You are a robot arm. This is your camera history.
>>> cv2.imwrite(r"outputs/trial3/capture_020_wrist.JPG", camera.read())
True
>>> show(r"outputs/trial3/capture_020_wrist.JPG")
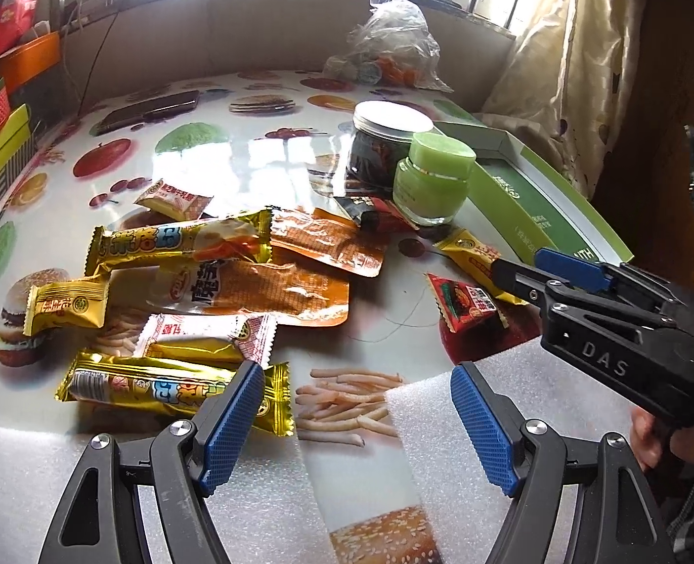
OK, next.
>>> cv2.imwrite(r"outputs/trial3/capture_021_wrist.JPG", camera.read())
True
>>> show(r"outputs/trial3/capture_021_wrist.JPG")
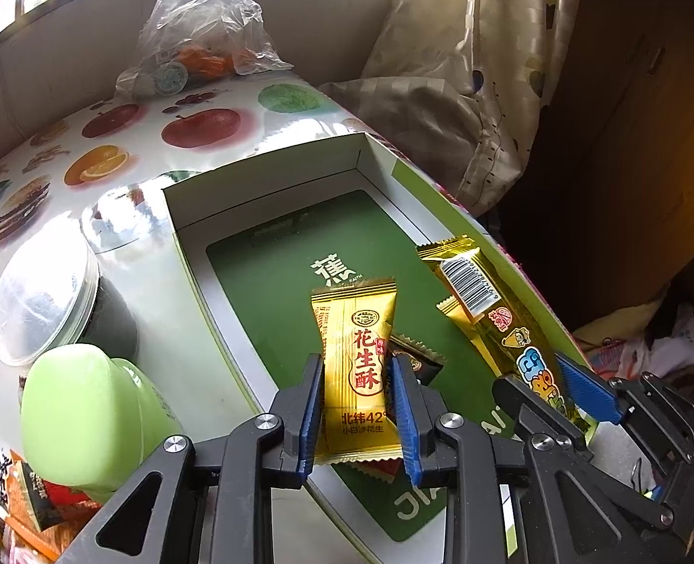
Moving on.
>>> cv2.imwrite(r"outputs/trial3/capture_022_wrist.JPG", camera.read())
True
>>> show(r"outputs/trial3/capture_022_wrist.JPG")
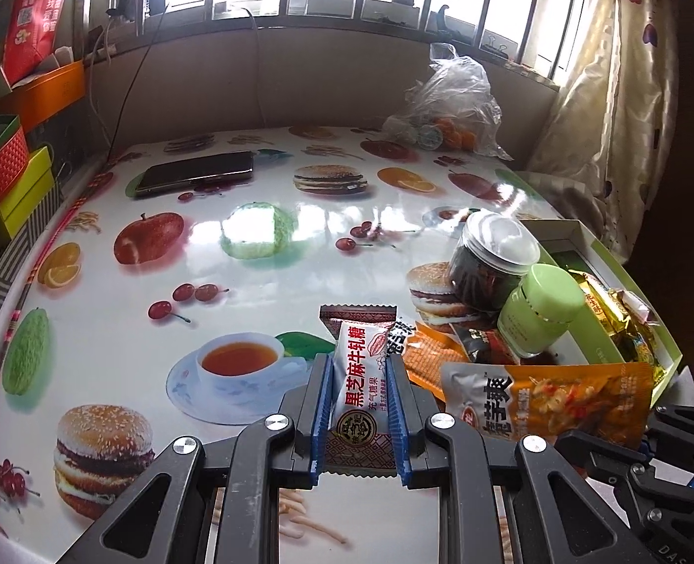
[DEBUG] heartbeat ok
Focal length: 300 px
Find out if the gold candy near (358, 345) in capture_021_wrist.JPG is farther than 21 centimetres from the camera no
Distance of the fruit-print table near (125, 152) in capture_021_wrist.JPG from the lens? 21.5 centimetres
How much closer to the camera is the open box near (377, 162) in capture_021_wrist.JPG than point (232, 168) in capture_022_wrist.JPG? 14.0 centimetres
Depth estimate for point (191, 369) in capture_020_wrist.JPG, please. 12.1 centimetres
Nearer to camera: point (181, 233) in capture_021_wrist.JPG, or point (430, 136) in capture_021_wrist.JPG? point (181, 233) in capture_021_wrist.JPG
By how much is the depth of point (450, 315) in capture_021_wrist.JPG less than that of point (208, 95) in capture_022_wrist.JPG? 27.7 centimetres
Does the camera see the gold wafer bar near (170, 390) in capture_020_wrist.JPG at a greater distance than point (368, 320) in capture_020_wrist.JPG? no
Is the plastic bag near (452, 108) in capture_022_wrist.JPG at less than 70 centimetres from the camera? yes
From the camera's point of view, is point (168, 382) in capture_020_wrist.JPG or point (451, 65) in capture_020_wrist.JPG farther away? point (451, 65) in capture_020_wrist.JPG
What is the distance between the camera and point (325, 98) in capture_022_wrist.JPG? 50.9 centimetres
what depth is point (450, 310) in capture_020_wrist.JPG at 16.0 centimetres
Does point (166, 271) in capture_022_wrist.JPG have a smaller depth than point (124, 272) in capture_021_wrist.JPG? no
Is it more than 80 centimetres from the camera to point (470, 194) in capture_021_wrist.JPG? no
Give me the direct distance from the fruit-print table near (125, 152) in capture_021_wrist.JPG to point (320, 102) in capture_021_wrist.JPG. 21.6 centimetres
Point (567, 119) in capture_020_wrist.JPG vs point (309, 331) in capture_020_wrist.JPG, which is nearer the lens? point (309, 331) in capture_020_wrist.JPG
